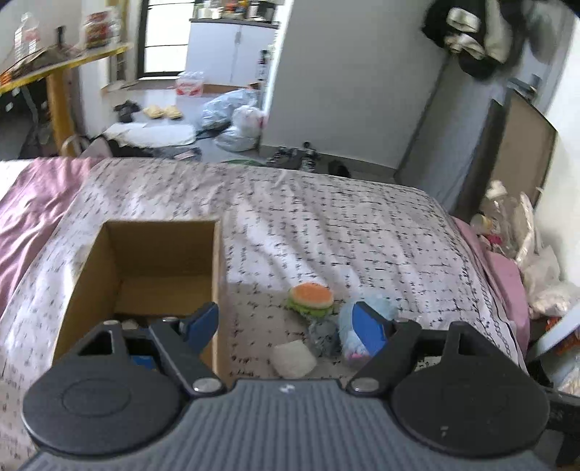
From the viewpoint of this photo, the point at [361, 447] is 3.9 centimetres away.
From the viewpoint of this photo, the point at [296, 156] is 141.1 centimetres away.
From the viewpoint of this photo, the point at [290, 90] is 125.8 centimetres away.
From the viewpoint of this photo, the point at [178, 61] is 231.1 centimetres away.
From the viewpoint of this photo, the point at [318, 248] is 44.4 centimetres away.
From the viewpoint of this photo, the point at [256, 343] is 30.2 centimetres away.
